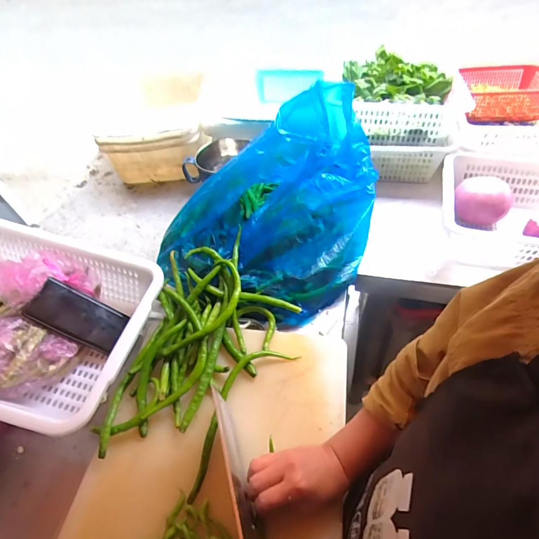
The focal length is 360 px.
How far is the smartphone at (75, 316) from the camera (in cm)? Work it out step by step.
Edges: (34, 296), (119, 338)
Physical span across the view: about 15.9 cm
Apparent span = sqrt((119 - 34)^2 + (338 - 296)^2) = 95 px
Distance = focal length * physical span / apparent span = 360 * 15.9 / 95 = 60.3 cm
